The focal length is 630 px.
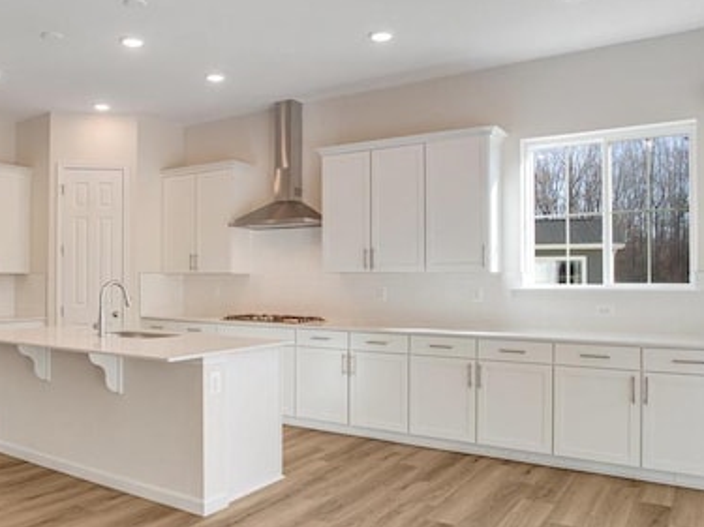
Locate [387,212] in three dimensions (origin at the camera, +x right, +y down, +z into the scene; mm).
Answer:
(279, -415, 5369)

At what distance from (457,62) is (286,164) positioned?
1.79 m

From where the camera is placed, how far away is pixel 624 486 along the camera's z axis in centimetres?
405

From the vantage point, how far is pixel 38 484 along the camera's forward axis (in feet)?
12.0

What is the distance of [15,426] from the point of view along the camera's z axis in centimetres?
426

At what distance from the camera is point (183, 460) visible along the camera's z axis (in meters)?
3.38

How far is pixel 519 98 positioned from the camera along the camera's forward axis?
5211mm

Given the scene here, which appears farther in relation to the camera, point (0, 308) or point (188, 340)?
point (0, 308)

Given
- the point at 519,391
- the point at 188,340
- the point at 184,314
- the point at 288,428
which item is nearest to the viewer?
the point at 188,340

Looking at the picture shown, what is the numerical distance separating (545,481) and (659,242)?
6.31 ft

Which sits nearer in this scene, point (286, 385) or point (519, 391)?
point (519, 391)

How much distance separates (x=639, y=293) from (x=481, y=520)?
221 cm

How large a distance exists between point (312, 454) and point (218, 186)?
294cm

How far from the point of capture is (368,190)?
5460 millimetres

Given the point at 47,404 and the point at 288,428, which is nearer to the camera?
the point at 47,404

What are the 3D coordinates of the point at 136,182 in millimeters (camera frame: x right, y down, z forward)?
(-2216, -825, 6304)

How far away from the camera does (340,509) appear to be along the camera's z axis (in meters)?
3.47

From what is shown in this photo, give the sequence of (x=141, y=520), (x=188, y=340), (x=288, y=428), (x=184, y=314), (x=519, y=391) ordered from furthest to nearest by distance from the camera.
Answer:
(x=184, y=314) > (x=288, y=428) > (x=519, y=391) > (x=188, y=340) > (x=141, y=520)

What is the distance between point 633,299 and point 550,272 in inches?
24.8

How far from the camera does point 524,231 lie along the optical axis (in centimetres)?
524

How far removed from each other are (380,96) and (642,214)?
236cm

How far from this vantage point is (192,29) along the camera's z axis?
4295 millimetres

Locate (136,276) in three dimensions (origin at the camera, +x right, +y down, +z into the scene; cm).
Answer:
(-222, 14, 628)
